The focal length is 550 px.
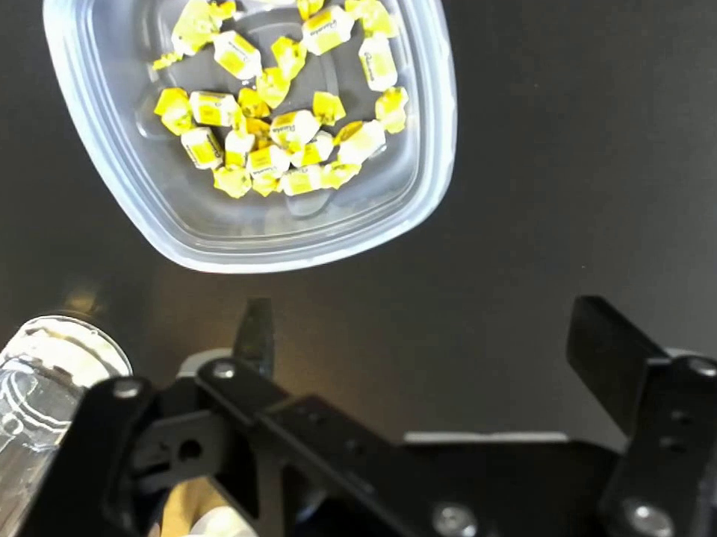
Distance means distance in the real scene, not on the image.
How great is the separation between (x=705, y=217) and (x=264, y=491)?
30.2 cm

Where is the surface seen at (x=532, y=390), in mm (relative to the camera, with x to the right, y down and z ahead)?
(117, 83, 380)

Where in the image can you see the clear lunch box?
[266,260]

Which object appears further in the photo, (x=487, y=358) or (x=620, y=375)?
(x=487, y=358)

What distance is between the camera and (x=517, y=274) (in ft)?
1.107

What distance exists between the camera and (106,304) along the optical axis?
0.381 m

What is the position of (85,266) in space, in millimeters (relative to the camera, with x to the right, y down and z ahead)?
(-188, -1, 366)

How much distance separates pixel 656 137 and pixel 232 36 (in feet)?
0.726

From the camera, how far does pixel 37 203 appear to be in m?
0.345

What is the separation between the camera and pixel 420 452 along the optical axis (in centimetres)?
9.2

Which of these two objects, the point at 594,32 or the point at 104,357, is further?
the point at 104,357

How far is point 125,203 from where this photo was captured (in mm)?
267

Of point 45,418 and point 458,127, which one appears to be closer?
point 458,127

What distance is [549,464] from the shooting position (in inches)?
3.65

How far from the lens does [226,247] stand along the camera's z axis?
295 millimetres

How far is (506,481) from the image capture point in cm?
8.9

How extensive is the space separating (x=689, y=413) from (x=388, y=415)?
319mm

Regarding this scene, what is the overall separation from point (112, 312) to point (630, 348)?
347 millimetres
